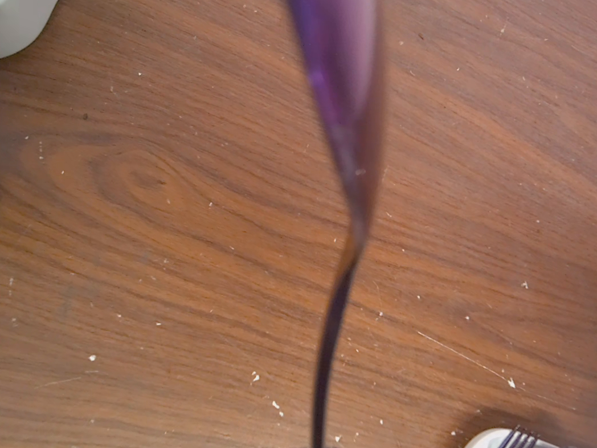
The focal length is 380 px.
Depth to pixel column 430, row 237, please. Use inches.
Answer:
The depth is 11.3 inches.
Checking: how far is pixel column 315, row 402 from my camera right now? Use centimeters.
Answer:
About 24.1 centimeters from the camera.
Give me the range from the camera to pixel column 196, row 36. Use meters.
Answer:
0.278 meters, roughly.
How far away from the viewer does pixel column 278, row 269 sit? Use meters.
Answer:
Estimated at 0.254 meters.
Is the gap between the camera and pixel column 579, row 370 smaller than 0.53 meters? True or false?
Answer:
true
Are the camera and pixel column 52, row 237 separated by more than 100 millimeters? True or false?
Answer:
true
